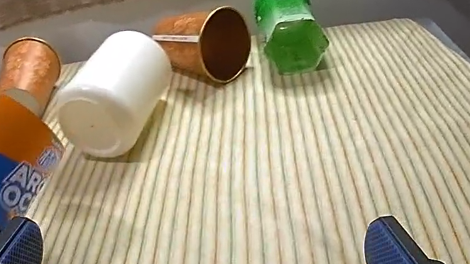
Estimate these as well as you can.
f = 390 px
**How much does the white cup @ (104, 107) measure along its longest side? Answer in metres.**
0.11 metres.

**I want to know how far the copper cup @ (212, 45) is from the camera. Answer in metres.**
0.38 metres.

**Give the depth of the white cup @ (104, 107) relative to the camera. Answer in metres.**
0.27 metres.

